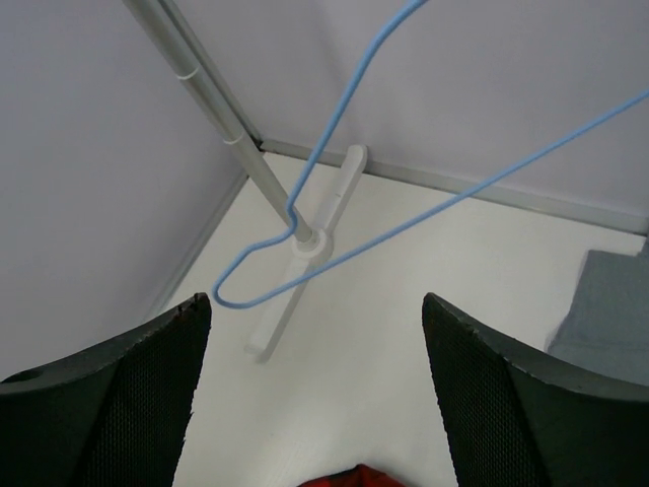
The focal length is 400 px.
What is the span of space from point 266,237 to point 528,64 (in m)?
0.424

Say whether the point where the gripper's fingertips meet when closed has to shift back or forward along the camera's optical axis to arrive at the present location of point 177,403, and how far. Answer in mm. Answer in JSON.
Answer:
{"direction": "back", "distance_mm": 33}

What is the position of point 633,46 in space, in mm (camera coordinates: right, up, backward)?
(259, 169, -330)

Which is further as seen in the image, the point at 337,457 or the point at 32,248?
the point at 32,248

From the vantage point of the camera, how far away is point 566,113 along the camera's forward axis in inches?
16.34

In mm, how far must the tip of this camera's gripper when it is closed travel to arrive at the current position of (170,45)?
246

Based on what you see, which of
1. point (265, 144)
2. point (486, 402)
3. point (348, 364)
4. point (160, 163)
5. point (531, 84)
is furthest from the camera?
point (265, 144)

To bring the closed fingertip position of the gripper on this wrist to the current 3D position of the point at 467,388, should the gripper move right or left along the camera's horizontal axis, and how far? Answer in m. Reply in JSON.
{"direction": "right", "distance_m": 0.041}

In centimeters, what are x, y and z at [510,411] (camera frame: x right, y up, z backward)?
(3.8, -3.4, -8.1)

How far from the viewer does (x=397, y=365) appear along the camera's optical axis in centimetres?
48.5

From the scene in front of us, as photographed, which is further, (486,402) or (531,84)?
(531,84)

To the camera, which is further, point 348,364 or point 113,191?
point 113,191

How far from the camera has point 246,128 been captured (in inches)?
29.36

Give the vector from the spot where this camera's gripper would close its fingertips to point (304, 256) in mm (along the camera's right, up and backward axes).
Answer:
(-24, 7, -423)

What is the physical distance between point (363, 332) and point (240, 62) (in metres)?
0.436

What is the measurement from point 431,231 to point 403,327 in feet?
0.467

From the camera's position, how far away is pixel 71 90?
49.2 centimetres

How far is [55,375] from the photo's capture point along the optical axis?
74 millimetres

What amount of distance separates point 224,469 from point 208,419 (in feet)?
0.219

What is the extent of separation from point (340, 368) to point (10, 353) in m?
0.439

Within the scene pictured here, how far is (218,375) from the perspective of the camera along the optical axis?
552 millimetres

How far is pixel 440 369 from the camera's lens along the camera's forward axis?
0.127m

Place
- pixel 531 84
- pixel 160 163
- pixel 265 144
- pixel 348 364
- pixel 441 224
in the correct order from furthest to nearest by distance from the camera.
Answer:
pixel 265 144 > pixel 160 163 > pixel 441 224 > pixel 348 364 > pixel 531 84

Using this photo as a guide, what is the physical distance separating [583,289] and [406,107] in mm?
309

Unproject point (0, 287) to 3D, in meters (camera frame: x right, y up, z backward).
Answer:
(-0.405, -0.051, -0.491)

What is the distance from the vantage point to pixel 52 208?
51.4 cm

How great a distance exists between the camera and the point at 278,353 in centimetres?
54.1
